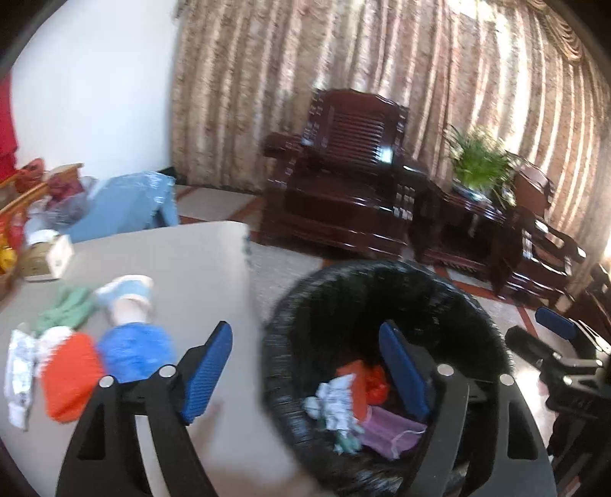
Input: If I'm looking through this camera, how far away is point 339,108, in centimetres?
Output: About 139.4 centimetres
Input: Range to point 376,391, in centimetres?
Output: About 39.2 centimetres
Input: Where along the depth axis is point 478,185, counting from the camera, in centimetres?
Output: About 109.5 centimetres
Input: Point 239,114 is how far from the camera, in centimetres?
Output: About 165.7 centimetres
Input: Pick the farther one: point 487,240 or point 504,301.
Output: Point 487,240
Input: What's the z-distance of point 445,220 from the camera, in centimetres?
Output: About 118.5 centimetres
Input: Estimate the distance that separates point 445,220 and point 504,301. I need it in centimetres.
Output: About 73.5 centimetres
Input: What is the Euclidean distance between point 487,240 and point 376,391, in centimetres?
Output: About 164.4 centimetres
